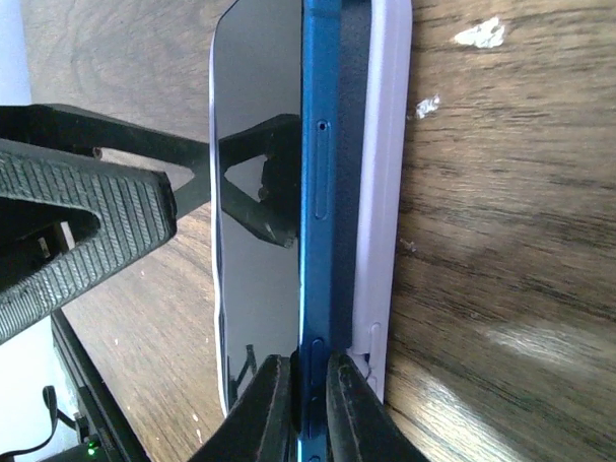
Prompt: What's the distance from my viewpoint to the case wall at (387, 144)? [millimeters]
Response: 87 mm

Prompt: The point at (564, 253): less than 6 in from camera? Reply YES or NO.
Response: YES

